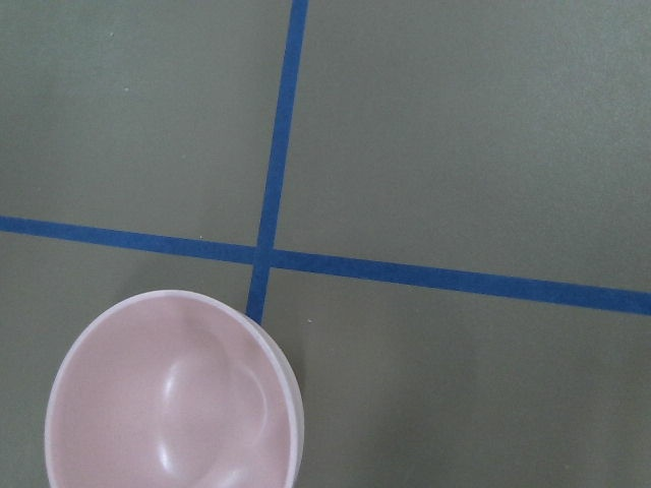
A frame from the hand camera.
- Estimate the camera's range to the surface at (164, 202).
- Depth: 27.9 cm.
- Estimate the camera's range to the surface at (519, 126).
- Depth: 23.4 cm.
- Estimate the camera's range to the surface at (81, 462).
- Depth: 21.7 cm.
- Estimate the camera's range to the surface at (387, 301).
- Depth: 23.8 cm.
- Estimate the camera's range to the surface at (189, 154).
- Depth: 27.9 cm.
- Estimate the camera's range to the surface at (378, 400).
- Depth: 23.1 cm.
